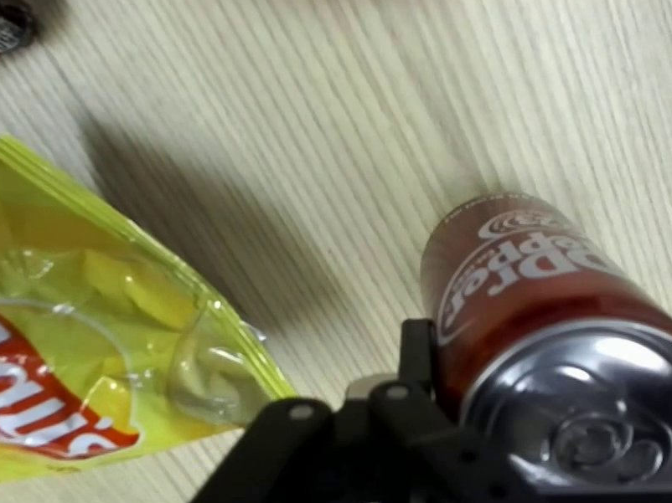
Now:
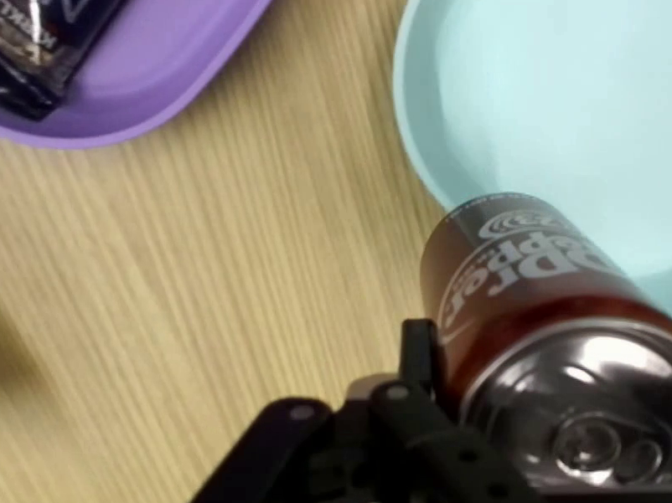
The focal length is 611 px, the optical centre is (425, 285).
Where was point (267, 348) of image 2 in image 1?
[593, 212]
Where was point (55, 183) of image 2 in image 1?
[342, 51]
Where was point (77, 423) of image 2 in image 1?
[388, 345]
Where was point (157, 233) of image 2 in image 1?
[460, 90]
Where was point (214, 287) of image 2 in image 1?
[529, 146]
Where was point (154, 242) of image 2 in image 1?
[457, 103]
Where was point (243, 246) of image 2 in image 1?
[559, 86]
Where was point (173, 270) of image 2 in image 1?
[480, 135]
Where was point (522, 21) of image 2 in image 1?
out of view
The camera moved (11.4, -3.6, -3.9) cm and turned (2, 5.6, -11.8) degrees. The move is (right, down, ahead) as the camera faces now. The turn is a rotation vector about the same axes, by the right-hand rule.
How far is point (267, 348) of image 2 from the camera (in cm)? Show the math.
Match in image 1: (593, 212)
Lens distortion: small
With the camera's turn undone = (593, 212) rotated by (-2, -5.6, 11.8) degrees = (539, 264)
Disparity in x = 539 - 267 = 272 px
Pixels from centre = 539 - 425 = 114 px
Depth = (focal length * move right - pixels from centre * move ahead) / disparity = (611 * 11.4 - 114 * (-3.9)) / 272 = (6965.4 - (-444.6)) / 272 = 7410 / 272 = 27.2 cm
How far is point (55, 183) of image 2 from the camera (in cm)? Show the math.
Match in image 1: (342, 51)
Lens distortion: small
With the camera's turn undone = (342, 51) rotated by (-2, -5.6, 11.8) degrees = (330, 54)
Disparity in x = 330 - 55 = 275 px
Pixels from centre = 330 - 425 = -95 px
Depth = (focal length * move right - pixels from centre * move ahead) / disparity = (611 * 11.4 - (-95) * (-3.9)) / 275 = (6965.4 - 370.5) / 275 = 6594.9 / 275 = 24.0 cm
